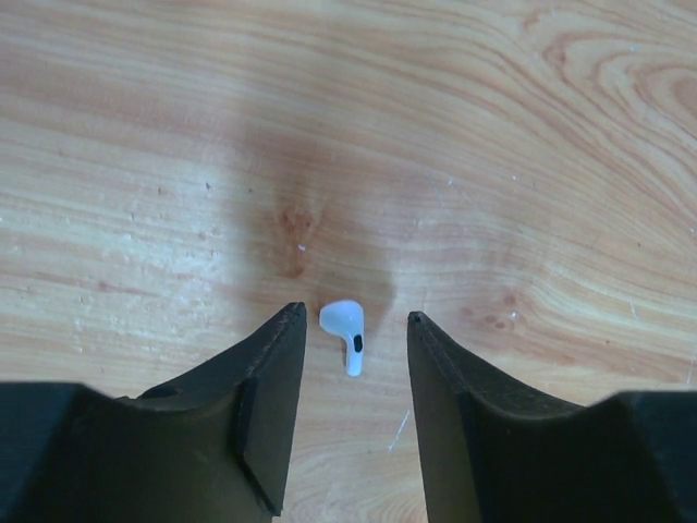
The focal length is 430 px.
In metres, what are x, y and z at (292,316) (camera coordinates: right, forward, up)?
(-0.019, 0.132, -0.016)

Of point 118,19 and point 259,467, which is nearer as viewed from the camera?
point 259,467

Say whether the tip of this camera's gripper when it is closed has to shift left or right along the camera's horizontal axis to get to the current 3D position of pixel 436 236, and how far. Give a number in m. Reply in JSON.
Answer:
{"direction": "right", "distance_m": 0.031}

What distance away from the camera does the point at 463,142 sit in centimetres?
15.4

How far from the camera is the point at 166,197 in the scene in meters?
0.143

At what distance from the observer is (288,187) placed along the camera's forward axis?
14.8 cm

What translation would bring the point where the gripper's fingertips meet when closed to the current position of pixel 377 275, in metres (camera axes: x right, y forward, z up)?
(0.009, 0.013, 0.015)

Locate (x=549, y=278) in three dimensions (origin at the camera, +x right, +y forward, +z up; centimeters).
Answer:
(8.0, 17.5, -0.5)

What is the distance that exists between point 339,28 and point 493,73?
5.6 centimetres

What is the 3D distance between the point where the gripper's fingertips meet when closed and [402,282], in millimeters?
27

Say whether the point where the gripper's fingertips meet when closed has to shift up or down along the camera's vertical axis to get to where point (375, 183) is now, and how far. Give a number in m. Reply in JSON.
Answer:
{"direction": "up", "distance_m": 0.048}

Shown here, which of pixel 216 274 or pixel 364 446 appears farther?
pixel 364 446

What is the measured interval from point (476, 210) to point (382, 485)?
12.8 centimetres

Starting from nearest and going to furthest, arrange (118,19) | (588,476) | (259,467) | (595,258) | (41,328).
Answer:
(588,476), (259,467), (118,19), (41,328), (595,258)

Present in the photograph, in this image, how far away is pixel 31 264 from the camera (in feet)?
0.464

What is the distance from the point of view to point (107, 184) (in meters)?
0.139

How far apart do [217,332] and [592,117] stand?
16.3 cm

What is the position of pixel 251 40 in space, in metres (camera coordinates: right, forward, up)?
(-0.033, 0.134, 0.071)

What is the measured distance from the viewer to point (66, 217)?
0.457 ft

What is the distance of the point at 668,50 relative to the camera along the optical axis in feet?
0.514

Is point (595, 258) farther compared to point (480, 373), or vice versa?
point (595, 258)

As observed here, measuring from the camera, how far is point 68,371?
153 millimetres

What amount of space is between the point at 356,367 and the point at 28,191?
12.9 cm

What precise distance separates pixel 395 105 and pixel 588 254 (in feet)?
0.332

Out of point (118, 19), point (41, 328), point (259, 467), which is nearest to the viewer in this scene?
point (259, 467)

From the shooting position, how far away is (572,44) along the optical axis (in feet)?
0.493
